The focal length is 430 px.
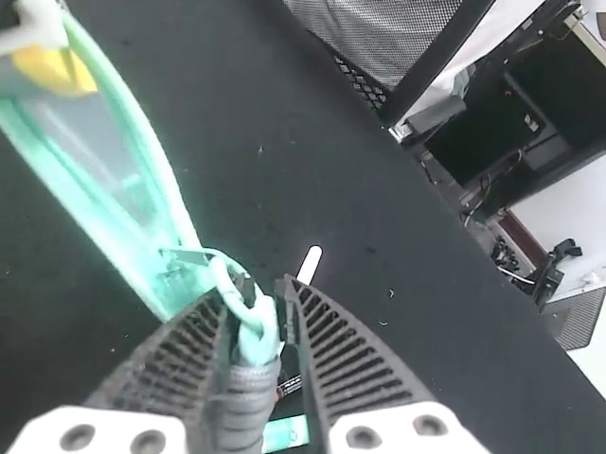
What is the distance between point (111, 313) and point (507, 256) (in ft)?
5.567

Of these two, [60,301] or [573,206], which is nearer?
[60,301]

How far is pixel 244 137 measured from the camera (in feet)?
1.420

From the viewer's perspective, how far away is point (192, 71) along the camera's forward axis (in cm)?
44.6

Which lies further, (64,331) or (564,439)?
(564,439)

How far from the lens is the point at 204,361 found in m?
0.094

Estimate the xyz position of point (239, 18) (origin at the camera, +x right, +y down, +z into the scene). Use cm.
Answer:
(-7.0, -24.4, 51.8)

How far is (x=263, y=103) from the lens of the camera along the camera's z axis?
46.7cm

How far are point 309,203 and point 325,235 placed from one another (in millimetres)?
36

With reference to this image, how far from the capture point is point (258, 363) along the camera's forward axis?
0.397 feet

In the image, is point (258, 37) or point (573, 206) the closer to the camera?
point (258, 37)

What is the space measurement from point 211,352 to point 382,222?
37.6cm

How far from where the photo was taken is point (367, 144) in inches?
19.94

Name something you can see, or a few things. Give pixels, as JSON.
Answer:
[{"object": "pouch", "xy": [105, 189]}]

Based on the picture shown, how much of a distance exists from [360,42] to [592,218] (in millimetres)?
1340

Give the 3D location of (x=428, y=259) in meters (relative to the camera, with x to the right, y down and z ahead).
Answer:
(0.140, 0.041, 0.460)

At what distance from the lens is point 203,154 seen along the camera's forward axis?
1.318 ft

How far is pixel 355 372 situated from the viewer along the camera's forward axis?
0.301ft
